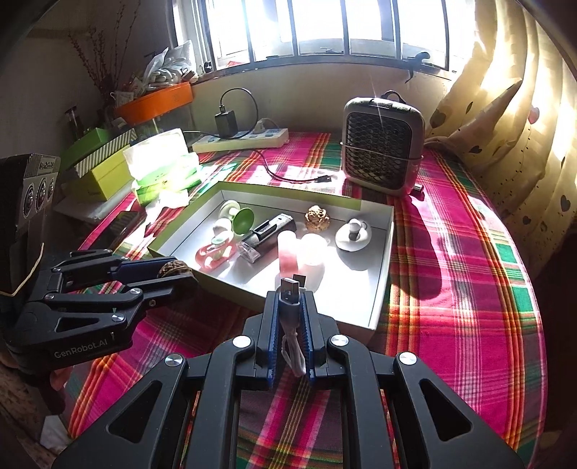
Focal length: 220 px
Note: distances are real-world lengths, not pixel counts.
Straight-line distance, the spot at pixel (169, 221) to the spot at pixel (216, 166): 0.181 m.
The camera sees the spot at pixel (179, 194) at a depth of 0.343 m.
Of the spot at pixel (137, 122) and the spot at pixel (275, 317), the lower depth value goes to the spot at pixel (275, 317).
